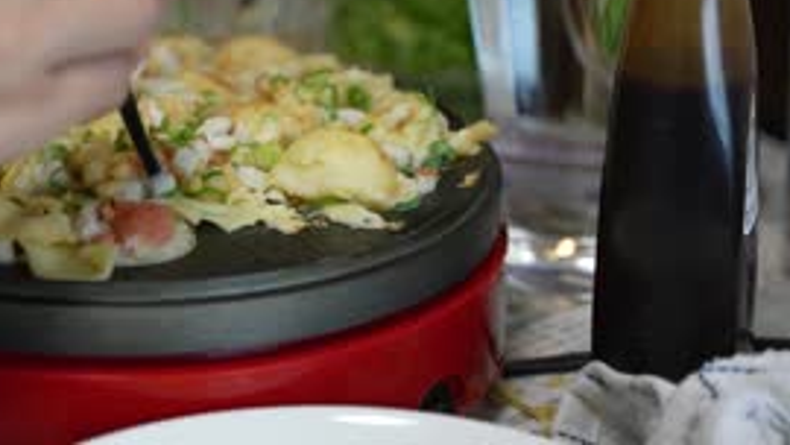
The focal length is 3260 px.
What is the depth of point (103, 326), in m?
1.022
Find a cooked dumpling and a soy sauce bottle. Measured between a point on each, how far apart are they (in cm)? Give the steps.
Cooked dumpling: at (340, 171), depth ≈ 109.1 cm
Soy sauce bottle: at (680, 130), depth ≈ 106.0 cm
Offset in the image plane ≈ 10.9 cm
Depth offset = 109.1 - 106.0 = 3.1 cm
Total distance = √(offset in the image plane² + depth offset²) = √(10.9² + 3.1²) = 11.3 cm
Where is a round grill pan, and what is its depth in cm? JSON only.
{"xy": [165, 297], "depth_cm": 101.9}
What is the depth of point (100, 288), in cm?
102.1
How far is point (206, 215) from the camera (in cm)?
107.2
